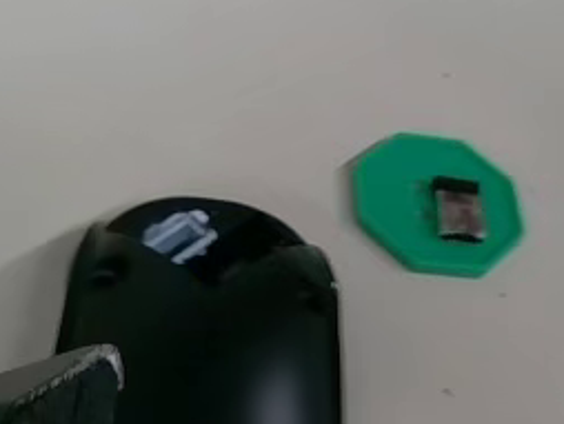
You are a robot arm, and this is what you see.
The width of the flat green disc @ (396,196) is 4.6 cm.
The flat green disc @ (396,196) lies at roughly 23.4 cm from the camera.
